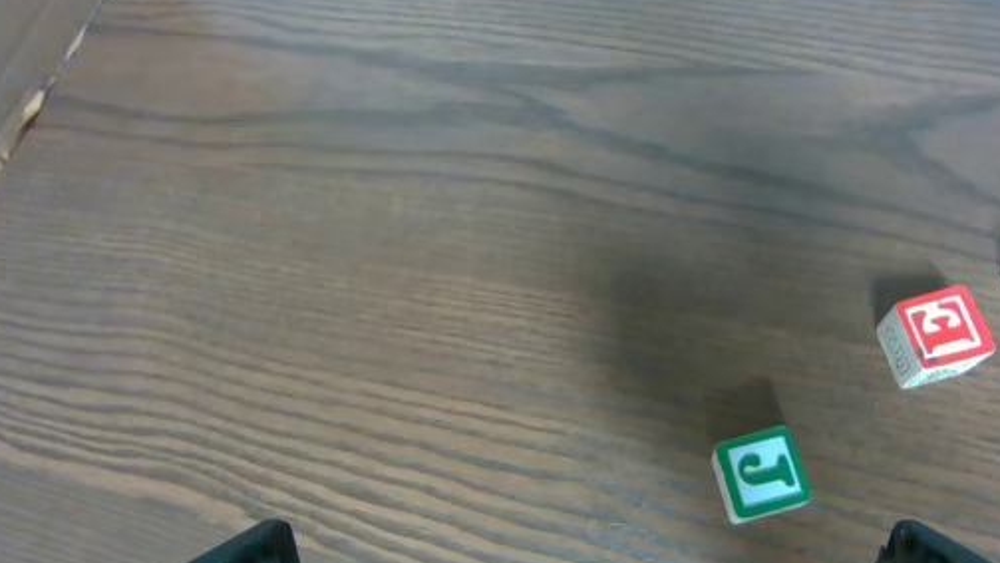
Prompt: dist the green block @ 762,478 to the red-lettered block @ 933,331? Report lengths in millimeters.
Response: 91

Prompt: Quick one: is the green block @ 762,478 under 68mm wide? (yes/no)
Response: Yes

